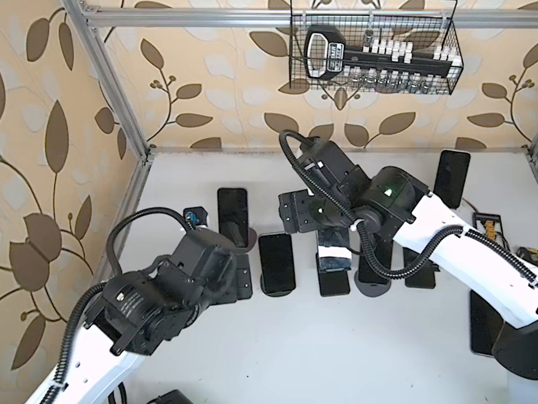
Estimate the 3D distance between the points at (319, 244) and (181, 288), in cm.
45.0
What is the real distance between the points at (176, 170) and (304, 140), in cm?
69.8
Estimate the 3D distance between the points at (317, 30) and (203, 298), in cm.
56.9
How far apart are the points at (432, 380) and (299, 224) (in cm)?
47.0
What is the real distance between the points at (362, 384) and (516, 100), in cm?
83.9
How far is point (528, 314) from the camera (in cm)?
45.5
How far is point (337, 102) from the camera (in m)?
1.144
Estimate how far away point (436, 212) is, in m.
0.500
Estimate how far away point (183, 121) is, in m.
1.198
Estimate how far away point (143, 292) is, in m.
0.446
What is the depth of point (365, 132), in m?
1.222
